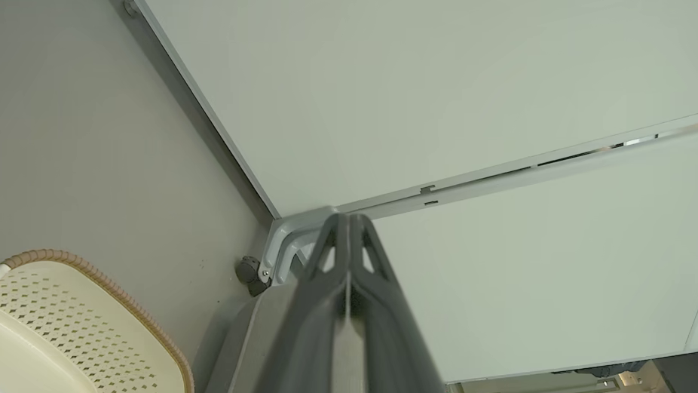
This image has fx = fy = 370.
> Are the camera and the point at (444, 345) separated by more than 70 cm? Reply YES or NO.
YES
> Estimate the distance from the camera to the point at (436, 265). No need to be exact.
110 cm
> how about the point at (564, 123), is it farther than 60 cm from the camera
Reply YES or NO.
YES
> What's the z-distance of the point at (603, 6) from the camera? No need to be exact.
67 cm
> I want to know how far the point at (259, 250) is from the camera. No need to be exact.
101 cm
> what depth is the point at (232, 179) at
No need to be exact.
97 cm
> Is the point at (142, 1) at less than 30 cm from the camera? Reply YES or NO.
NO
